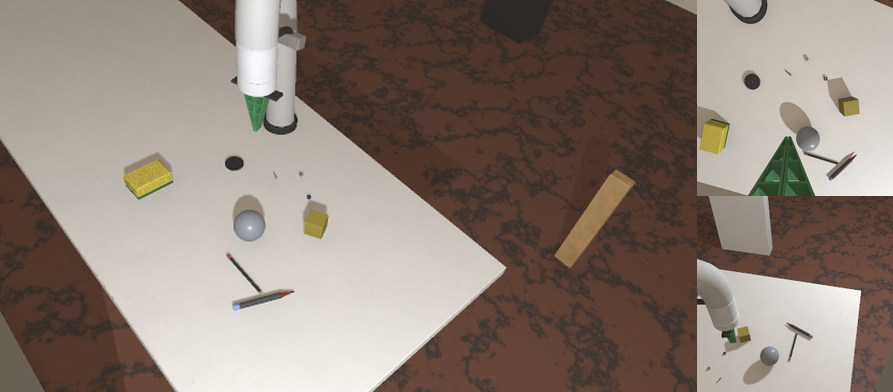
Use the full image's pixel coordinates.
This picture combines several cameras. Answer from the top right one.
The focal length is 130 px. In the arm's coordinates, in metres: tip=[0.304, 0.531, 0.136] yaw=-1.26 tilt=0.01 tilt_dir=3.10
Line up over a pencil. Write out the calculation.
Pencil: pixel (821, 158)
Where the gripper would land: (792, 102)
Error right in the image ~ 0.089 m
Error up in the image ~ -0.182 m
Image right, in the arm's axes = (cos(yaw), sin(yaw)) = (cos(-1.26), sin(-1.26)) = (0.306, -0.952)
Image up, in the arm's axes = (-sin(yaw), cos(yaw)) = (0.952, 0.306)
Move = error right * image right + error up * image up = 0.089 * (0.306, -0.952) + (-0.182) * (0.952, 0.306) = (-0.146, -0.140) m
Target = tip + move = (0.304, 0.531) + (-0.146, -0.140) = (0.158, 0.391) m
Distance to move = sqrt((-0.146)**2 + (-0.140)**2) = 0.202 m
Lined up before the move (within 0.02 m)? 0.202 >= 0.02, so no
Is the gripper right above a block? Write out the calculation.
Block: pixel (849, 106)
Where the gripper would land: (792, 102)
Error right in the image ~ 0.149 m
Error up in the image ~ -0.002 m
Image right, in the arm's axes = (cos(yaw), sin(yaw)) = (cos(-1.26), sin(-1.26)) = (0.306, -0.952)
Image up, in the arm's axes = (-sin(yaw), cos(yaw)) = (0.952, 0.306)
Move = error right * image right + error up * image up = 0.149 * (0.306, -0.952) + (-0.002) * (0.952, 0.306) = (0.044, -0.142) m
Target = tip + move = (0.304, 0.531) + (0.044, -0.142) = (0.348, 0.389) m
Distance to move = sqrt(0.044**2 + (-0.142)**2) = 0.149 m
Lined up (within 0.02 m)? 0.149 >= 0.02, so no
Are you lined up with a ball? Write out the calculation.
Ball: pixel (808, 138)
Where the gripper would land: (792, 102)
Error right in the image ~ 0.040 m
Error up in the image ~ -0.080 m
Image right, in the arm's axes = (cos(yaw), sin(yaw)) = (cos(-1.26), sin(-1.26)) = (0.306, -0.952)
Image up, in the arm's axes = (-sin(yaw), cos(yaw)) = (0.952, 0.306)
Move = error right * image right + error up * image up = 0.040 * (0.306, -0.952) + (-0.080) * (0.952, 0.306) = (-0.064, -0.063) m
Target = tip + move = (0.304, 0.531) + (-0.064, -0.063) = (0.240, 0.468) m
Distance to move = sqrt((-0.064)**2 + (-0.063)**2) = 0.090 m
Lined up (within 0.02 m)? 0.090 >= 0.02, so no
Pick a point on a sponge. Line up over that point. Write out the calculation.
Sponge: pixel (714, 136)
Where the gripper would land: (792, 102)
Error right in the image ~ -0.219 m
Error up in the image ~ -0.085 m
Image right, in the arm's axes = (cos(yaw), sin(yaw)) = (cos(-1.26), sin(-1.26)) = (0.306, -0.952)
Image up, in the arm's axes = (-sin(yaw), cos(yaw)) = (0.952, 0.306)
Move = error right * image right + error up * image up = -0.219 * (0.306, -0.952) + (-0.085) * (0.952, 0.306) = (-0.148, 0.182) m
Target = tip + move = (0.304, 0.531) + (-0.148, 0.182) = (0.156, 0.713) m
Distance to move = sqrt((-0.148)**2 + 0.182**2) = 0.235 m
Lined up before the move (within 0.02 m)? 0.235 >= 0.02, so no
